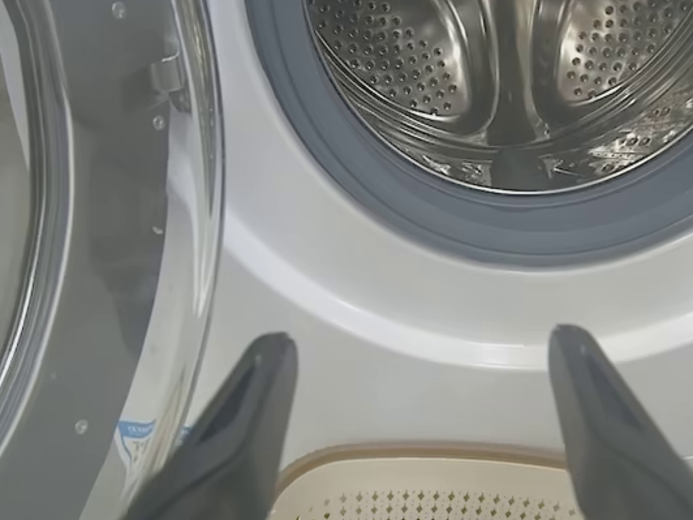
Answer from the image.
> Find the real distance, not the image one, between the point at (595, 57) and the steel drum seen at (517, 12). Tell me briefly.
Roughly 8.8cm in a straight line.
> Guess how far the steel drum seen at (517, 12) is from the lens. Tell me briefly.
About 59.3cm.
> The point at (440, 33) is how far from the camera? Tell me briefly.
Maybe 61.3cm.
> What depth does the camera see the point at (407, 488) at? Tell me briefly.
About 49.7cm from the camera.
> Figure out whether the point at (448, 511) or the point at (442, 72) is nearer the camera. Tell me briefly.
The point at (448, 511), I think.
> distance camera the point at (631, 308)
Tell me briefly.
Estimated at 41.9cm.
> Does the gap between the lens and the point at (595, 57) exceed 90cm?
No.
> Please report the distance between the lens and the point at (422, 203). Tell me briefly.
39.5cm or so.
